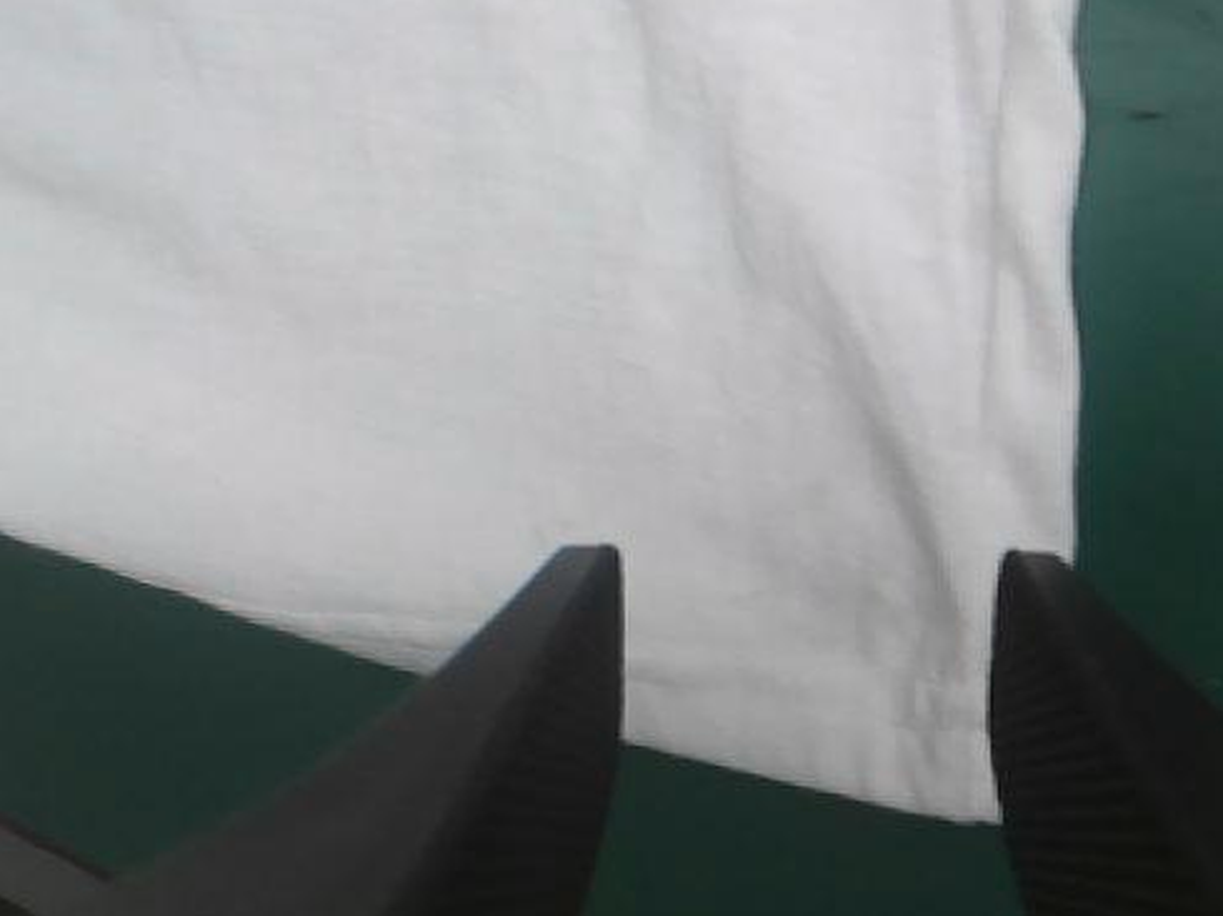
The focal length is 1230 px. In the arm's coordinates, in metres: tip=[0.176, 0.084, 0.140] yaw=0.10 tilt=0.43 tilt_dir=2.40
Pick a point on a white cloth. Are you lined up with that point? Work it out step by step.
White cloth: pixel (521, 163)
Spot straight below the gripper: (919, 519)
Error right in the picture ≈ -0.066 m
Error up in the picture ≈ 0.052 m
Picture right, in the arm's axes = (cos(yaw), sin(yaw)) = (cos(0.10), sin(0.10)) = (0.995, 0.100)
Picture up, in the arm's axes = (-sin(yaw), cos(yaw)) = (-0.100, 0.995)
Move = error right × picture right + error up × picture up = -0.066 × (0.995, 0.100) + 0.052 × (-0.100, 0.995) = (-0.071, 0.045) m
New position = tip + move = (0.176, 0.084) + (-0.071, 0.045) = (0.105, 0.129) m
Length of the move = √((-0.071)² + 0.045²) = 0.084 m
Lined up (within 0.02 m)? 0.084 ≥ 0.02, so no
